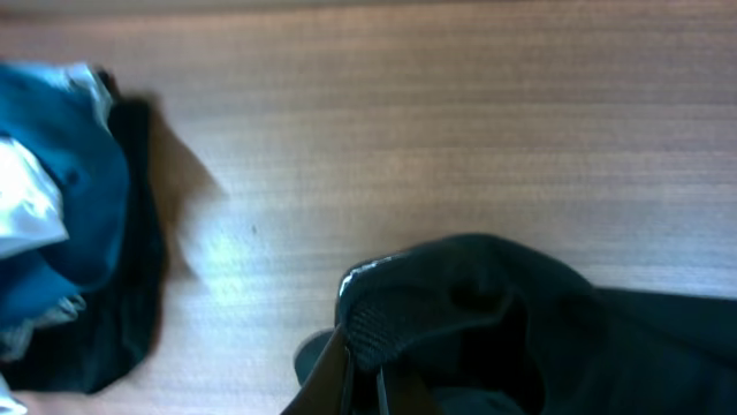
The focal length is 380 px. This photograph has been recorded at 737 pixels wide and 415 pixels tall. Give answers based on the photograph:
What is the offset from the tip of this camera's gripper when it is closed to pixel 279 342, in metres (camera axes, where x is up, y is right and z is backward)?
(-0.075, -0.072, -0.206)

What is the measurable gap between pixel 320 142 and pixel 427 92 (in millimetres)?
101

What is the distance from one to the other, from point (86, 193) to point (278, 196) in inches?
5.23

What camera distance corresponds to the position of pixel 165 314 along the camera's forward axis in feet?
1.021

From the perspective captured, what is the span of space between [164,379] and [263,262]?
0.125 meters

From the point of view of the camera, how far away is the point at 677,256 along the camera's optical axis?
29.0 centimetres

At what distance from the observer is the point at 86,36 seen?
0.352 meters

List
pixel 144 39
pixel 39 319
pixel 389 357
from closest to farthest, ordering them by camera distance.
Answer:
pixel 389 357 → pixel 39 319 → pixel 144 39

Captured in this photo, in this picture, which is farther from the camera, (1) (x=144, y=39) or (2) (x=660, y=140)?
(1) (x=144, y=39)

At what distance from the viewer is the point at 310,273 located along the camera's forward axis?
308 millimetres

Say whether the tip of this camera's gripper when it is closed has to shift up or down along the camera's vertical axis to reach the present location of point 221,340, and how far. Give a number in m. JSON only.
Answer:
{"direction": "down", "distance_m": 0.075}

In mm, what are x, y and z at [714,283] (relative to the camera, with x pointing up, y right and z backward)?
(-58, 266, -285)

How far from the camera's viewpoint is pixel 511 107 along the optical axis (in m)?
0.314

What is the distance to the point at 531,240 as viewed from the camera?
0.299m

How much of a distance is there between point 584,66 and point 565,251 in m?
0.159

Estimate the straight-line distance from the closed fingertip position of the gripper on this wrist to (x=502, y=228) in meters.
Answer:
0.234

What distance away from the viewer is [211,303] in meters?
0.310

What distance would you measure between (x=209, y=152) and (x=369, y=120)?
14.3 cm

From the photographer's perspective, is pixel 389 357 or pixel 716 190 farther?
pixel 716 190

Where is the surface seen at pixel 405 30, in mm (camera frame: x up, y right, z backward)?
(157, 32, -330)

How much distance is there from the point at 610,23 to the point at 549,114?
9.9 cm

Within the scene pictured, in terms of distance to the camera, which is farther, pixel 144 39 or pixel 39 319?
pixel 144 39

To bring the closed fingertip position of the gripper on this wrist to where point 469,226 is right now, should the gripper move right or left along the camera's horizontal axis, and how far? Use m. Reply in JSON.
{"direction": "right", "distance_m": 0.082}

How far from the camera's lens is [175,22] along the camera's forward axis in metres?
0.347

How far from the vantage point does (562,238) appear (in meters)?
0.297

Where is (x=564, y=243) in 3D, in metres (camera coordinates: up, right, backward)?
(-0.028, 0.156, -0.297)

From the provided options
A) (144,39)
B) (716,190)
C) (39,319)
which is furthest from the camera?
(144,39)
